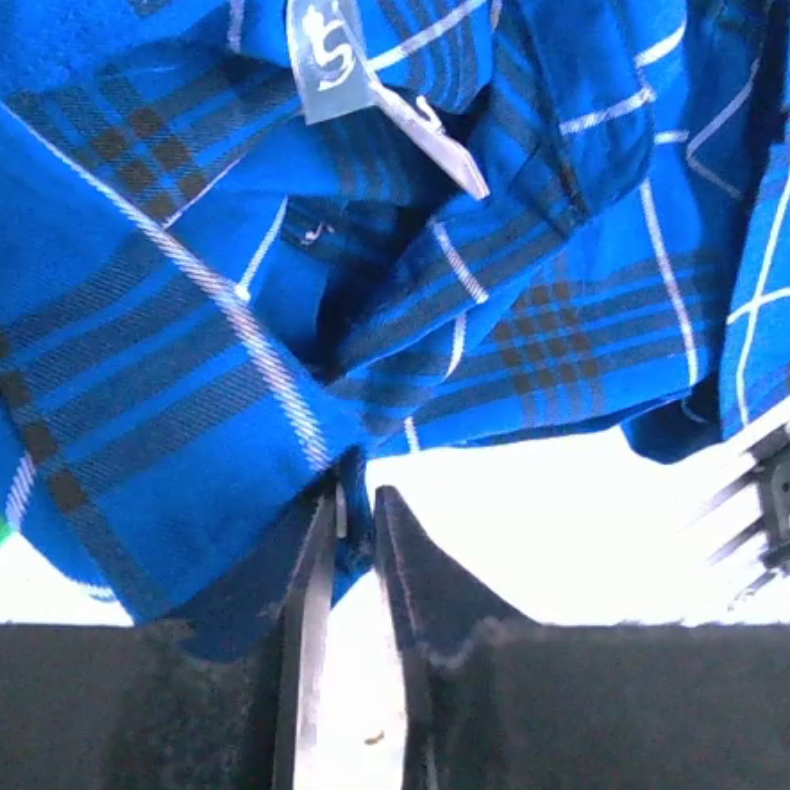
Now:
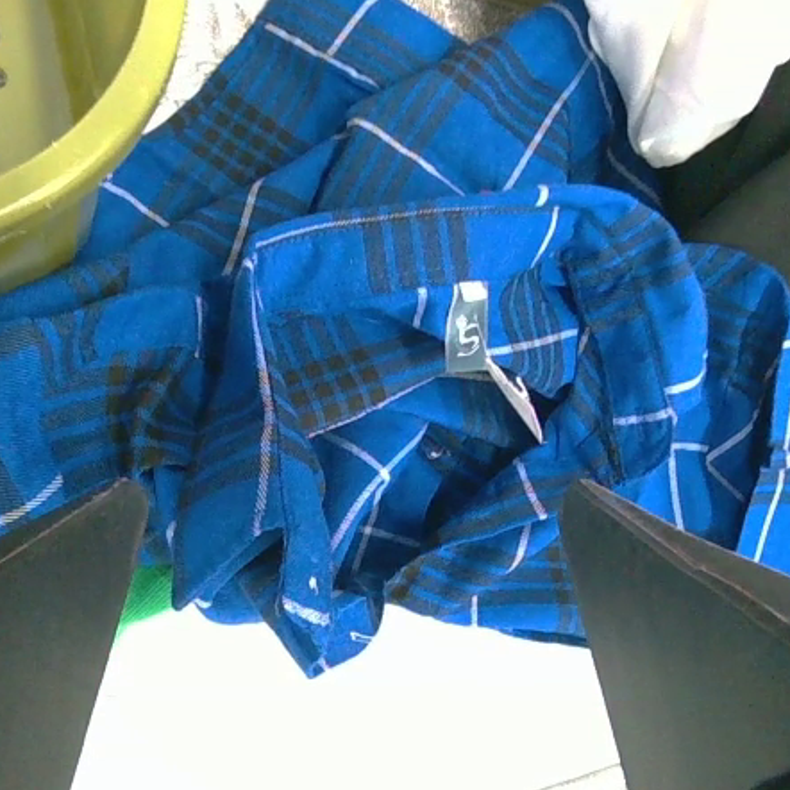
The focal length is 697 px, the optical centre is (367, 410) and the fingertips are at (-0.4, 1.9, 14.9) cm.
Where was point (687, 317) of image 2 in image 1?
out of view
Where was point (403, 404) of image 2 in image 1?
[237, 180]
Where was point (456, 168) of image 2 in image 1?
out of view
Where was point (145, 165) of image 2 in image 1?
out of view
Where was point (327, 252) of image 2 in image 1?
out of view
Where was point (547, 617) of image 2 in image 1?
[507, 414]
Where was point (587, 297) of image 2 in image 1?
out of view
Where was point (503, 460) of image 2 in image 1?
[412, 224]
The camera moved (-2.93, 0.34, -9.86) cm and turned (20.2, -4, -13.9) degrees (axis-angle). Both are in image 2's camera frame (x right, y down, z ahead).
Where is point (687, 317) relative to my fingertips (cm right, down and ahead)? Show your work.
Same point in image 1: out of view, so can't triangulate
Estimated depth ≈ 29.6 cm
Right of the camera = (x - centre x) × depth / focal length = (687 - 367) × 29.6 / 697 = 13.6 cm
Down from the camera = (y - centre y) × depth / focal length = (317 - 410) × 29.6 / 697 = -3.9 cm
Offset = (right, down, depth) - fingertips = (13.6, -3.9, 29.6) - (-0.4, 1.9, 14.9) = (14.0, -5.8, 14.7) cm
Between the fingers? no
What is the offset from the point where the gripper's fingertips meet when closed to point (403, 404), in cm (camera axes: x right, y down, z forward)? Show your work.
Same point in image 1: (237, 180)
Lens distortion: small
Corrected for the turn = (237, 180) rotated by (-20.2, 4, 13.9) degrees = (319, 415)
Parallax in x = 319 - 403 = -84 px
Pixels from centre = 319 - 367 = -48 px
Depth = (focal length × move right - pixels from centre × move ahead) / parallax = (697 × (-2.93) - (-48) × (-9.86)) / (-84) = (-2042.21 - 473.28) / (-84) = -2515.49 / (-84) = 29.9 cm
Right of the camera = (x - centre x) × depth / focal length = (403 - 367) × 29.9 / 697 = 1.5 cm
Down from the camera = (y - centre y) × depth / focal length = (404 - 410) × 29.9 / 697 = -0.3 cm
Offset = (right, down, depth) - fingertips = (1.5, -0.3, 29.9) - (-0.4, 1.9, 14.9) = (1.9, -2.2, 15.0) cm
Between the fingers? no
